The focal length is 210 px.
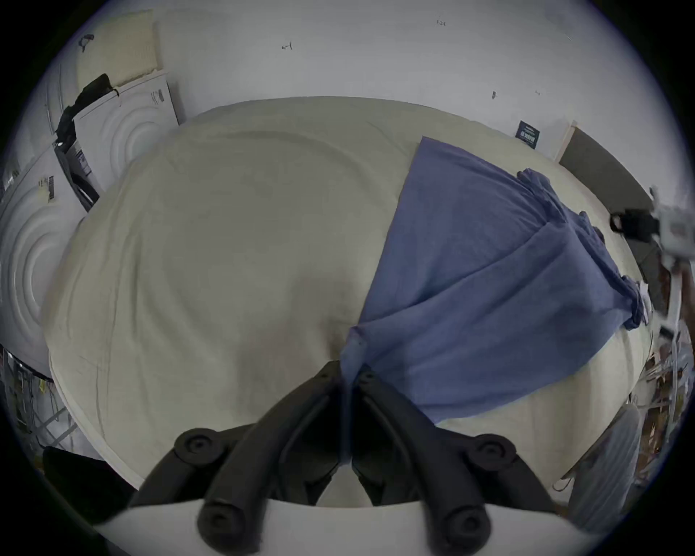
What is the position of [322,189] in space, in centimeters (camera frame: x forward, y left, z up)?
(20.6, 2.7, 9.6)

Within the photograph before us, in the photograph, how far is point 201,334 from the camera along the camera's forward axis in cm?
12.6

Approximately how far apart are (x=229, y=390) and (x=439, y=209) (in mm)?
250

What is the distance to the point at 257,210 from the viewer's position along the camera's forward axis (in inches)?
7.41

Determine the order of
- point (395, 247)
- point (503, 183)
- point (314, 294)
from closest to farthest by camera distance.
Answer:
point (314, 294)
point (395, 247)
point (503, 183)

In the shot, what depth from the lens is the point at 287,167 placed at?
23.0 cm

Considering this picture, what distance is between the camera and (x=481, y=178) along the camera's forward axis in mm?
254

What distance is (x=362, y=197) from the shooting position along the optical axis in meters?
0.20

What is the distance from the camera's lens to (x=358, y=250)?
0.17 metres

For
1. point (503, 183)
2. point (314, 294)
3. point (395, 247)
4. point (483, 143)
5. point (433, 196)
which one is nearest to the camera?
point (314, 294)

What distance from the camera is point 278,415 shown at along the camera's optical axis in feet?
0.20

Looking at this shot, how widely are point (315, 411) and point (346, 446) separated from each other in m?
0.04

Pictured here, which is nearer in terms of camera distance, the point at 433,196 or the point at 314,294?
the point at 314,294

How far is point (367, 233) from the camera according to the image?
177 millimetres

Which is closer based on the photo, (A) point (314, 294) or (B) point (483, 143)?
(A) point (314, 294)

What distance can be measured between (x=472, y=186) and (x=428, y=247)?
0.16m

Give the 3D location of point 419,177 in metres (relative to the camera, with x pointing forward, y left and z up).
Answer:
(0.230, -0.091, 0.129)

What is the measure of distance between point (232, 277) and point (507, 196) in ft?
1.22

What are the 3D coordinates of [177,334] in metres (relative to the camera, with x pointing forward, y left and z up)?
(0.124, 0.136, -0.044)

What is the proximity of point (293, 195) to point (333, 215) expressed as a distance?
54mm

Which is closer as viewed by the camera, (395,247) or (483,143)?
(395,247)

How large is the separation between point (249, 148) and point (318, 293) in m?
0.29

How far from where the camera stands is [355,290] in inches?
5.95
